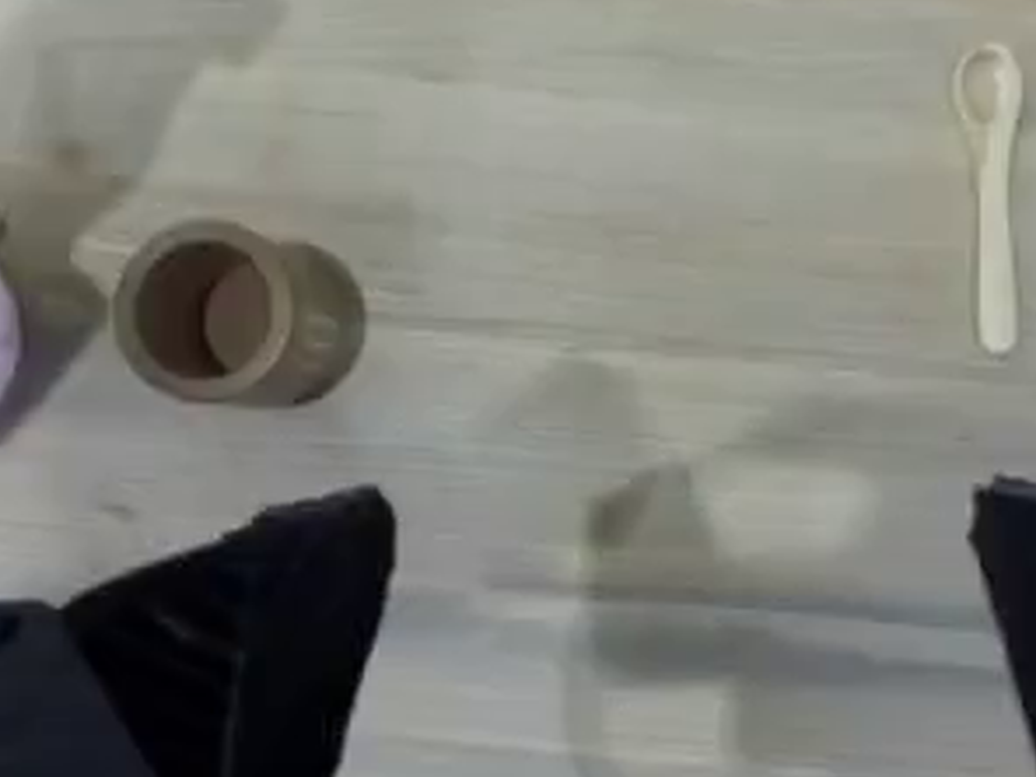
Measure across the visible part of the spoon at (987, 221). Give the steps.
Actual size ≈ 11.2 cm
Endpoints: (987, 43), (987, 351)
Size in pixels = 351 − 43 = 308 px
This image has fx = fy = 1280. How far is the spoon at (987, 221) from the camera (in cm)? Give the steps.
Depth = focal length × actual size ÷ size in pixels = 1280 × 11.2 ÷ 308 = 46.5 cm
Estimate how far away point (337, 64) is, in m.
0.46
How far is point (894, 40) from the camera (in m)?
0.46
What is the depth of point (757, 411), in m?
0.46
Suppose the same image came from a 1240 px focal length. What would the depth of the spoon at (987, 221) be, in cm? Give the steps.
Depth = focal length × actual size ÷ size in pixels = 1240 × 11.2 ÷ 308 = 45.1 cm
